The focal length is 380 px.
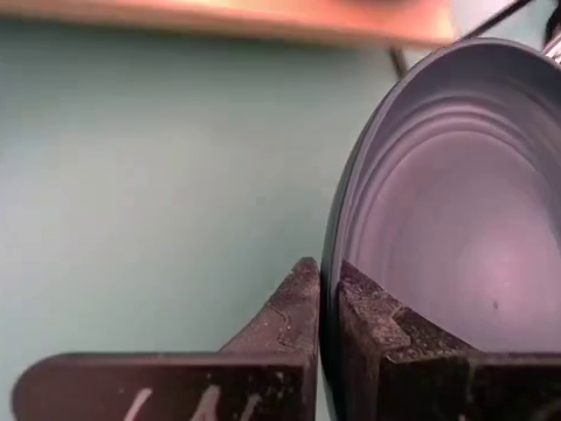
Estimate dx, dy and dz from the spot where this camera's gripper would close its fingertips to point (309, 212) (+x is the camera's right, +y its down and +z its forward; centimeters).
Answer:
(0.2, -1.9, 8.0)

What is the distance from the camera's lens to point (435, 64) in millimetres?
130

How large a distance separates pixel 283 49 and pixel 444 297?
0.15 meters

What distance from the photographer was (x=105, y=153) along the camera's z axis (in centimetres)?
14.6

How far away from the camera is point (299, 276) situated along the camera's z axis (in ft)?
0.30

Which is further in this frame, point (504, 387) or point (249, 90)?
point (249, 90)

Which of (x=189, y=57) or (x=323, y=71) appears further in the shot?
(x=323, y=71)

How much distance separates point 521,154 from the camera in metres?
0.16

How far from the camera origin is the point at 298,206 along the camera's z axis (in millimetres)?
187

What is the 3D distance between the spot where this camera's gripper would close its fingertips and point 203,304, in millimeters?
61

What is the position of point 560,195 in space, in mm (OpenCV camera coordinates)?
(126, -7, 166)

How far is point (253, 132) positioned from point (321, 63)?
74 mm

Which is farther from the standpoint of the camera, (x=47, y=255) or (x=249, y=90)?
(x=249, y=90)

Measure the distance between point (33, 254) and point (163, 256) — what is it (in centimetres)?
4.2

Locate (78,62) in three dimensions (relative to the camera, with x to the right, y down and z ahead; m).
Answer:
(-0.081, -0.059, 0.152)

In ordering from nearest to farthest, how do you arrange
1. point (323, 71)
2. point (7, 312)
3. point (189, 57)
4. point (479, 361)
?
point (479, 361), point (7, 312), point (189, 57), point (323, 71)

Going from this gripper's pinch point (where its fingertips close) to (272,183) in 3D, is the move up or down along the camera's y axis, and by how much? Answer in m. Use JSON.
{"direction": "up", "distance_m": 0.033}

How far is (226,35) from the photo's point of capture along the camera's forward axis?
195mm

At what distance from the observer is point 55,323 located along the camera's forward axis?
0.401 ft

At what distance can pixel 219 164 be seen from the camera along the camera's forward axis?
17.2 centimetres

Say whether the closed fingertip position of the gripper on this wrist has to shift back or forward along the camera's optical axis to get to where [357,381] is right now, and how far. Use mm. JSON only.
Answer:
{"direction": "back", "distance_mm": 37}

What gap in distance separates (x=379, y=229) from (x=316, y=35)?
0.10 metres

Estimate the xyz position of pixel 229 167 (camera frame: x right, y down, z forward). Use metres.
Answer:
(-0.023, -0.019, 0.174)

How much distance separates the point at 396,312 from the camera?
0.07 meters

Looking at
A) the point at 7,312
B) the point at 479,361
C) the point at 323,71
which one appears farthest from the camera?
the point at 323,71

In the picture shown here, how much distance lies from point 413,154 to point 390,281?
4.8 cm
